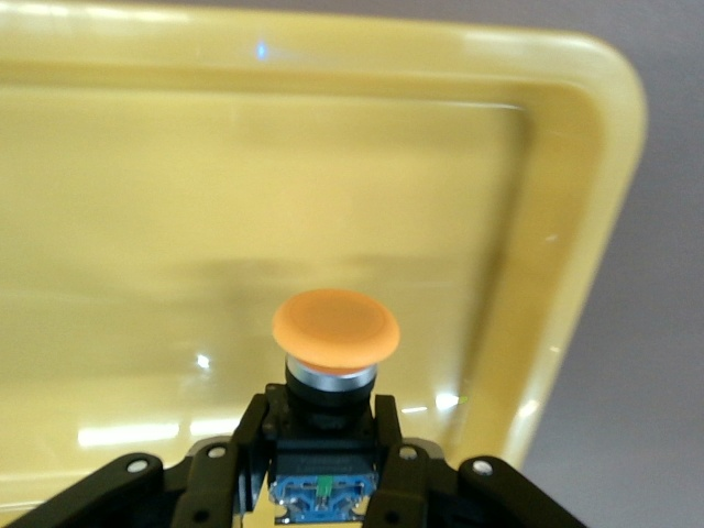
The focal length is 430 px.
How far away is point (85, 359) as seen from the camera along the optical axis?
7.52 inches

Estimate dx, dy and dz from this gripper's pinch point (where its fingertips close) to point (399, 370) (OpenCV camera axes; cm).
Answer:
(3.4, -0.6, 5.7)

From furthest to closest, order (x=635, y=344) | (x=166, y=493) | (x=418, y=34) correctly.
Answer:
(x=635, y=344)
(x=418, y=34)
(x=166, y=493)

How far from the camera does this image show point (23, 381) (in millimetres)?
192

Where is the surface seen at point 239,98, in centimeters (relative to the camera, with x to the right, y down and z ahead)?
(-4.0, -5.8, 14.7)

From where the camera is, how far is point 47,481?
0.742 ft

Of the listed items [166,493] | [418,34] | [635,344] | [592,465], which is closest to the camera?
[166,493]

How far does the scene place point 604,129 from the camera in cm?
14.3

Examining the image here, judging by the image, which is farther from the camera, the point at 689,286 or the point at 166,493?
the point at 689,286

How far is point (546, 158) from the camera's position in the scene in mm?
166

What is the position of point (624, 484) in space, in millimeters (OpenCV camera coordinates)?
(195, 159, 305)

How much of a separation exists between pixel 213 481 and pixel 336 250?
0.339 ft

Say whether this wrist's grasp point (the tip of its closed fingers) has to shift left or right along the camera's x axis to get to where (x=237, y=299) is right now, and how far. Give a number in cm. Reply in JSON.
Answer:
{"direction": "left", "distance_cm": 4.1}

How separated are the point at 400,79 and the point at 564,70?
52 mm

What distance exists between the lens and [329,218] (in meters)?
0.175

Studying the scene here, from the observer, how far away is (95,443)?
0.217 meters

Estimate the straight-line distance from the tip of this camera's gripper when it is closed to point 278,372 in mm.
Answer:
55

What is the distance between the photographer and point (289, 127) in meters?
0.155

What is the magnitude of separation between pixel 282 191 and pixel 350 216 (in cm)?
2.9

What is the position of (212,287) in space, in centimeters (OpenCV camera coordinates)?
(-6.1, 0.9, 18.3)

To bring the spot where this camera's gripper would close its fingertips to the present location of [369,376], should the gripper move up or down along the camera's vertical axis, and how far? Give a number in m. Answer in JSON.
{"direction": "up", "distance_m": 0.024}

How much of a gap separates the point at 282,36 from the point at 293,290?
0.102 meters

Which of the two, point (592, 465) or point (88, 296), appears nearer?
point (88, 296)

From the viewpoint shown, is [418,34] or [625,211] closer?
[418,34]

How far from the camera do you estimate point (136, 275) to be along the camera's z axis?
175 millimetres

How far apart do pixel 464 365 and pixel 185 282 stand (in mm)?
146

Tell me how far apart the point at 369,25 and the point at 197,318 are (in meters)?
0.136
